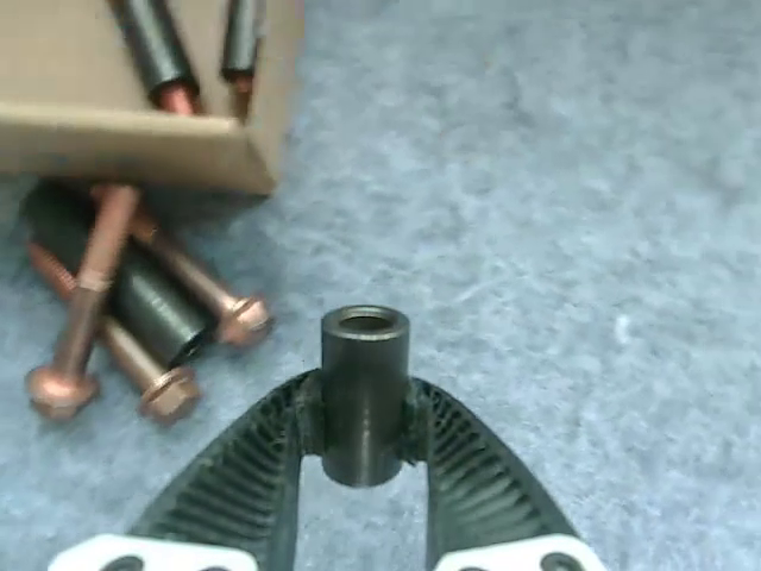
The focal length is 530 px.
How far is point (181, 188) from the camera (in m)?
0.183
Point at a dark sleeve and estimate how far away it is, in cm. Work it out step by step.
Position in the image: (363, 351)
Edges: (365, 305), (365, 487)
Span in the image = 487 - 305 = 182 px
True span ≈ 3.8 cm
Depth = focal length × true span / span in the image = 530 × 3.8 / 182 = 11.1 cm
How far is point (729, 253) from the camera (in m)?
0.185
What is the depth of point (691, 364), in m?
0.181
